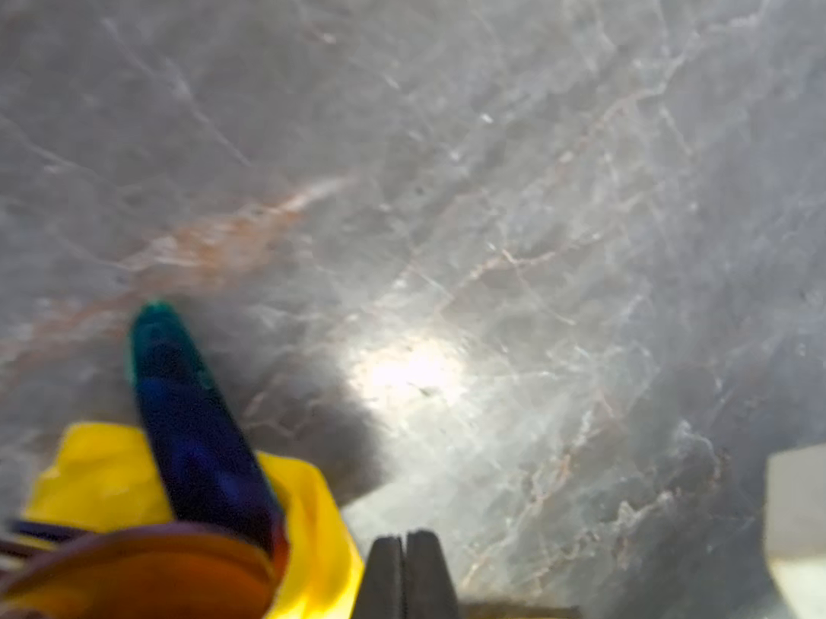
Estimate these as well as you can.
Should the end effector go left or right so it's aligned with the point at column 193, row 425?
left
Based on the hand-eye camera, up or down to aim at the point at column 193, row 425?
up
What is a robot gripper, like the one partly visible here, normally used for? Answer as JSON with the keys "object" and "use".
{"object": "robot gripper", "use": "grasping and holding objects"}
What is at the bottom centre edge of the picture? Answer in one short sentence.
It is the dark tips of the gripper's fingers.
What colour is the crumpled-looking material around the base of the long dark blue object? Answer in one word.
Yellow
